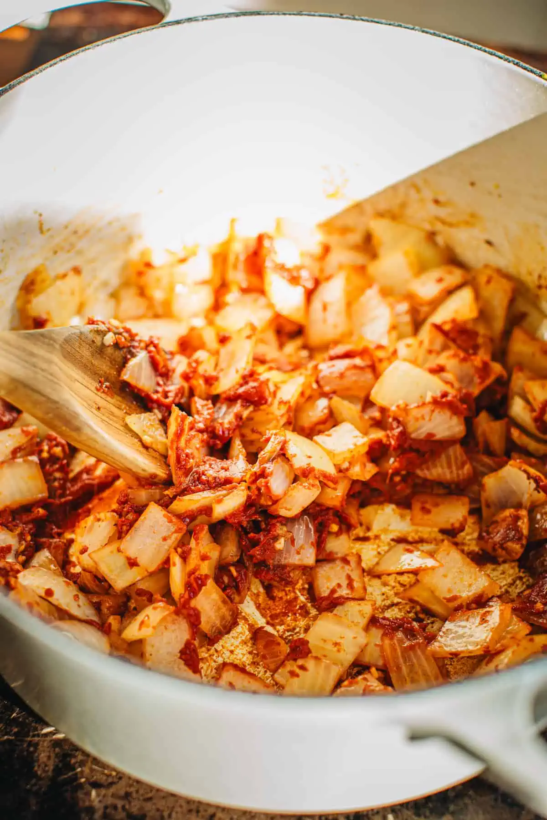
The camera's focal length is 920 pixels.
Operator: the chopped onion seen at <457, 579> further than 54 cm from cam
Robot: No.
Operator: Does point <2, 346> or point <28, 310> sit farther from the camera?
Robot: Point <28, 310>.
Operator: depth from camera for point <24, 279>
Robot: Roughly 35.0 cm.
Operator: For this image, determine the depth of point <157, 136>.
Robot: Roughly 35.5 cm.
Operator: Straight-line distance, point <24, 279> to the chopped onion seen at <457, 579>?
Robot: Roughly 19.3 cm.
